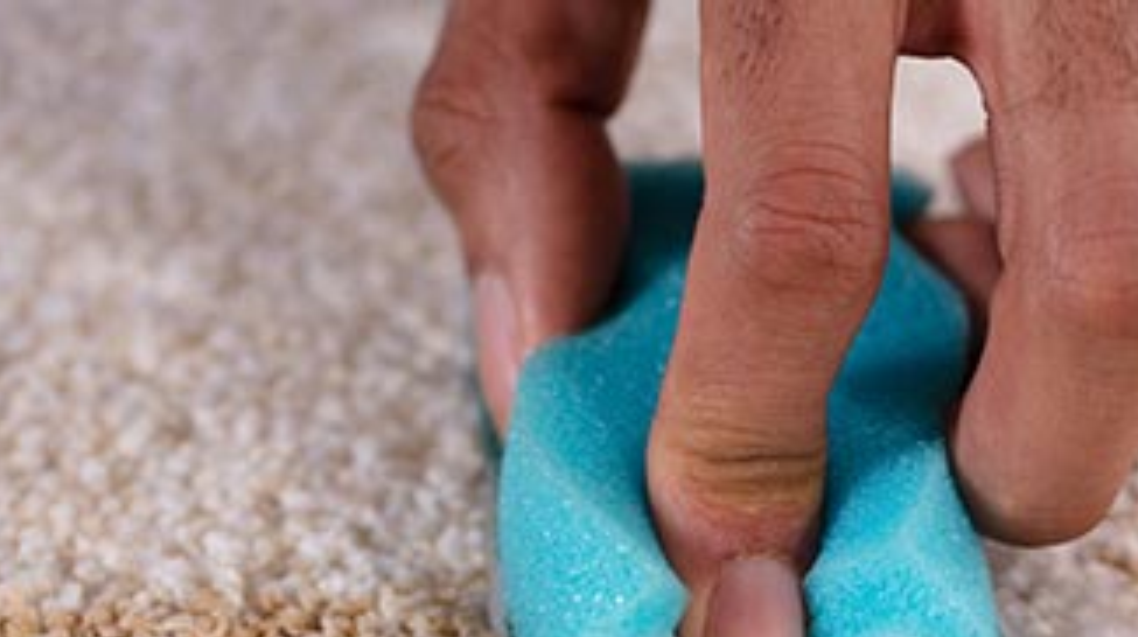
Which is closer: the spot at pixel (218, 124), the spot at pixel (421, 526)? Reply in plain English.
The spot at pixel (421, 526) is nearer.
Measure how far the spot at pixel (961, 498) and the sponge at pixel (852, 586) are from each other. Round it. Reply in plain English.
Around 2cm, point to point.
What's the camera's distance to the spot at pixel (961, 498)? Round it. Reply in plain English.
Maybe 42cm.
